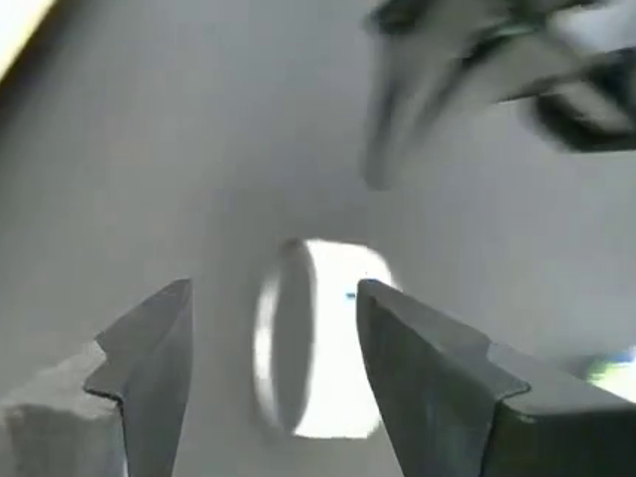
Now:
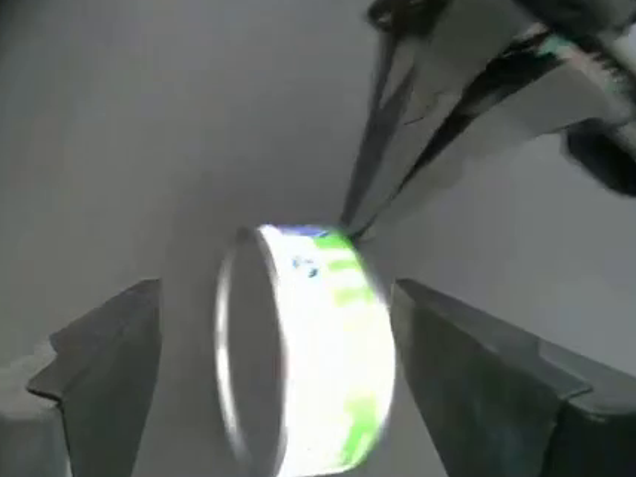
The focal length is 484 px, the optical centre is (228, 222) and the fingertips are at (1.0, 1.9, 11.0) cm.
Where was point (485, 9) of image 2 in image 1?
[463, 5]
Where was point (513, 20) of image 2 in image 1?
[484, 10]
